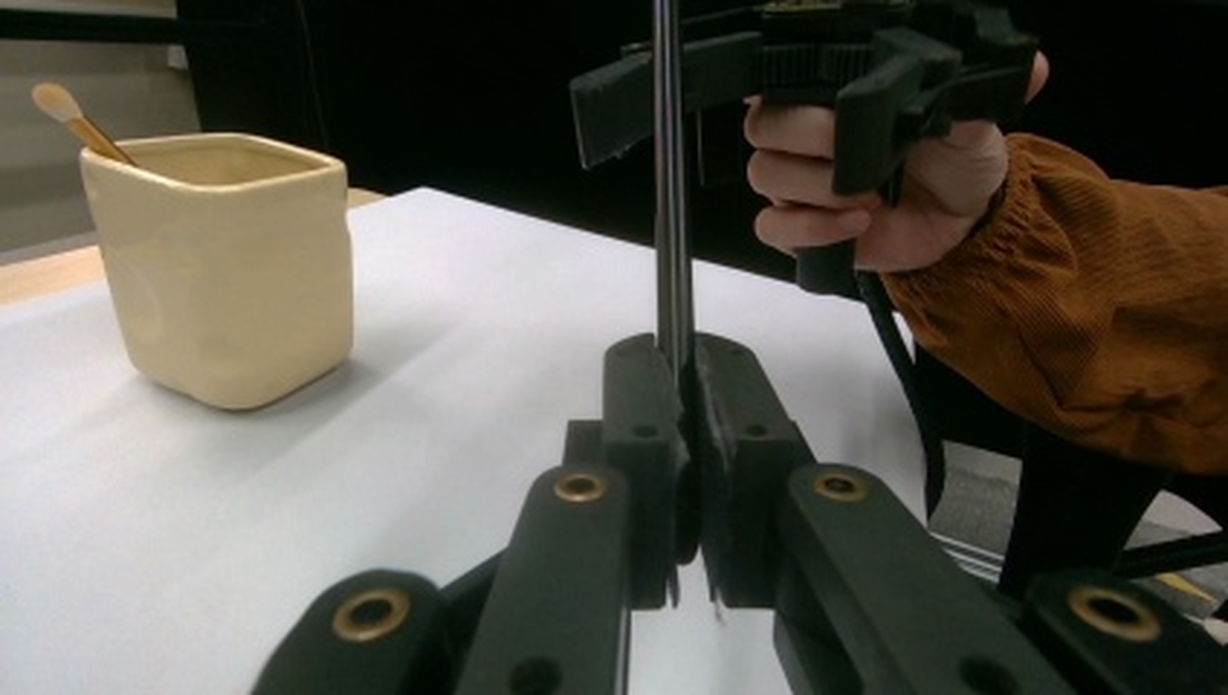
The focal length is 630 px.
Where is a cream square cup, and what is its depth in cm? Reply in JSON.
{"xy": [218, 218], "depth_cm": 24.6}
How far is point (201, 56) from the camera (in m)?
1.140
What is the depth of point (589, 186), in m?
1.078
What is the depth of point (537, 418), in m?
0.331
